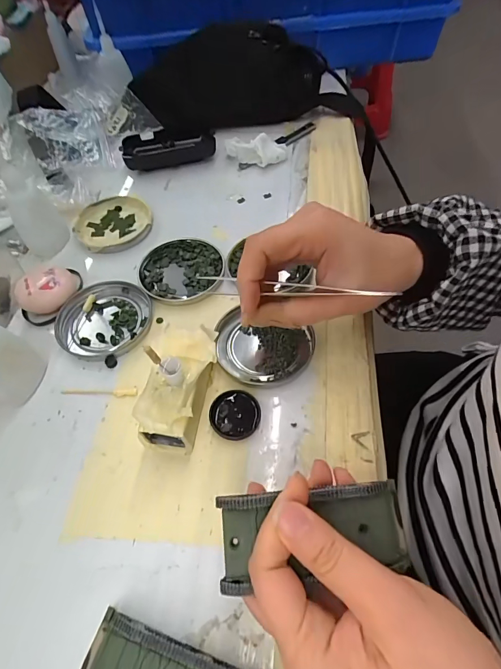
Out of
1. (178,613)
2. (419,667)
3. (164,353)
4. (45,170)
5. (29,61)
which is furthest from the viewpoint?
(29,61)

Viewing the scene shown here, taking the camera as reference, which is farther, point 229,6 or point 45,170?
point 229,6

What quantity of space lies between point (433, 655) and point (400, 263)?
0.660 ft

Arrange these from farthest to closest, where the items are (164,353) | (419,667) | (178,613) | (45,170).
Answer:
(45,170) → (164,353) → (178,613) → (419,667)

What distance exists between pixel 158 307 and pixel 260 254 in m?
0.144

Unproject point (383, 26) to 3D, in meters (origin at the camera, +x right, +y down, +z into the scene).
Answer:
(0.202, -0.469, 0.562)

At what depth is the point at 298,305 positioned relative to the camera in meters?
0.236

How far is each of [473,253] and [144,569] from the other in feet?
0.913

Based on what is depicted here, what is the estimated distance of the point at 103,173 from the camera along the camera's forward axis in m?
0.438

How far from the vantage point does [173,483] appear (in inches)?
9.50

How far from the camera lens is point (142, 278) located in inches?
13.44

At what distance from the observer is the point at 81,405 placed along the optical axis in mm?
277

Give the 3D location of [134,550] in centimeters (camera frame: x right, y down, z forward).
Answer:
(-7.0, 13.0, 22.2)

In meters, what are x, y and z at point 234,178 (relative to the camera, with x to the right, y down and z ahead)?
(-0.019, -0.185, 0.436)

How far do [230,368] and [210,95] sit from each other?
0.481m

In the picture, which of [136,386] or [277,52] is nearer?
[136,386]

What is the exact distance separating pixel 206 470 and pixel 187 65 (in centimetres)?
56.0

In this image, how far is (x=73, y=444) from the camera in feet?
0.851

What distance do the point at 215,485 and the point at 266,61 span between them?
49.3cm

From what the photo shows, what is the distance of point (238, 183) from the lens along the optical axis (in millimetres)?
426

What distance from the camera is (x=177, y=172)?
441mm

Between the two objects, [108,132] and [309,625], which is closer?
[309,625]

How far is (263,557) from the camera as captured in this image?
166 millimetres
